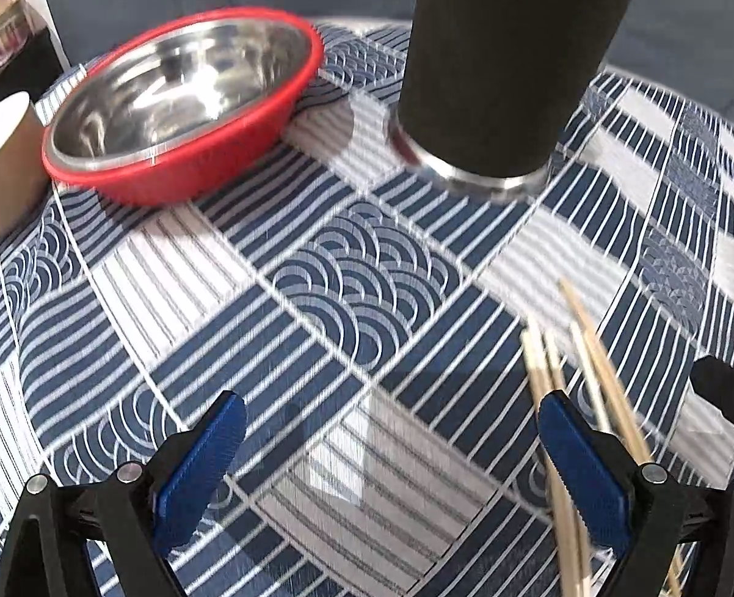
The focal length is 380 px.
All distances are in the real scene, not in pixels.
1. need distance pixel (x=431, y=525) to pixel (x=256, y=556)
Best guess: 7.5 cm.
2. From where this photo was taken, how far away is pixel (x=383, y=465)?
The depth is 14.5 cm.
3. How far is pixel (x=595, y=293) from where the picture was taken?
It's about 18.6 cm away.
4. Does pixel (x=515, y=91) lie farther from the camera than pixel (x=179, y=486)? Answer yes or no.
Yes.
